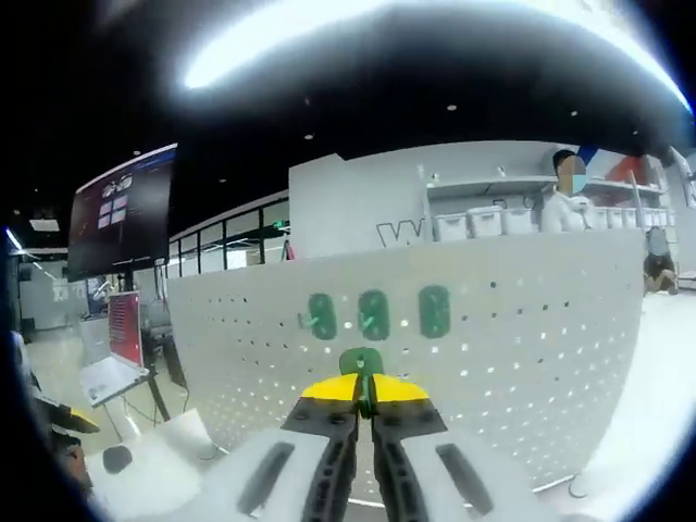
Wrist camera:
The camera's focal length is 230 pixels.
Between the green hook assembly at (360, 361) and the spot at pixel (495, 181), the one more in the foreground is the green hook assembly at (360, 361).
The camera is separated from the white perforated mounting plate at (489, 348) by 16.8 centimetres.
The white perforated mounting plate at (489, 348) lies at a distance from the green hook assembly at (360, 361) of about 12.1 centimetres.
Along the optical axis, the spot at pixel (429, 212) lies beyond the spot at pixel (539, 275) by 177.6 centimetres.
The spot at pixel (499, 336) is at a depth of 16.5 centimetres.
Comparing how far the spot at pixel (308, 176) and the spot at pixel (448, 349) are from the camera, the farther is the spot at pixel (308, 176).
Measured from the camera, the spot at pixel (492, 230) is 180.7 centimetres away.
